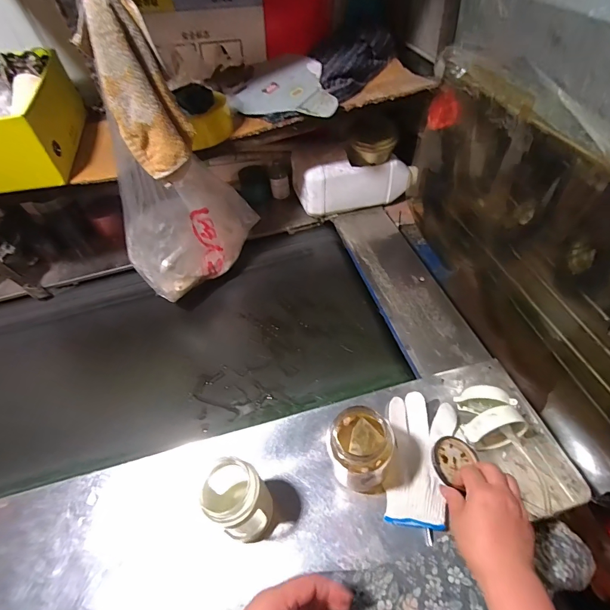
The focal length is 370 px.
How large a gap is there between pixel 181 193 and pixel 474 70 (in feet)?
1.816

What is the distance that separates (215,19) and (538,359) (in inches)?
36.53

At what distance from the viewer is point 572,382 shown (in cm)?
63.7

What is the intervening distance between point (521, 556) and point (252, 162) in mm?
951

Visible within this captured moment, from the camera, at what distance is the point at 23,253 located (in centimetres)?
91.9

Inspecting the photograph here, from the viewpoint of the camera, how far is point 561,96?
19.58 inches

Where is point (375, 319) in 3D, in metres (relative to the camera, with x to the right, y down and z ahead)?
(0.136, 0.027, 0.719)

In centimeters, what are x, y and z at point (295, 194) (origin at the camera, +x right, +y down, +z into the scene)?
(-2.5, -30.0, 100.5)

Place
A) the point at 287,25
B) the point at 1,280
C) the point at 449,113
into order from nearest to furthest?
the point at 449,113, the point at 287,25, the point at 1,280

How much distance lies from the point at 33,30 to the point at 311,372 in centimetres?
86.4

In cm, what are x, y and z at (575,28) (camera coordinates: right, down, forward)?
(32.6, -33.4, 44.7)

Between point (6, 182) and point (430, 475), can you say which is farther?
point (6, 182)

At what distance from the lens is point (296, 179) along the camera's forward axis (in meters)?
0.977

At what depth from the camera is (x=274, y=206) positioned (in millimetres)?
1019

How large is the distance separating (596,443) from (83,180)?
955 millimetres

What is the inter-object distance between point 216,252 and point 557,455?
679 mm

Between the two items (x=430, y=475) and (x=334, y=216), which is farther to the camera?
(x=334, y=216)

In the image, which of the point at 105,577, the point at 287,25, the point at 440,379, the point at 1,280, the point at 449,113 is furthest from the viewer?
the point at 1,280

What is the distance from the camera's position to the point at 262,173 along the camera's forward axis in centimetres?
99.6

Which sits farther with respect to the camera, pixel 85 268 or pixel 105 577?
pixel 85 268

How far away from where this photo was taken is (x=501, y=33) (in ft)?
1.843

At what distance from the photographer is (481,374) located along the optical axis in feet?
1.973

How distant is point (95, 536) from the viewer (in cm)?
50.3
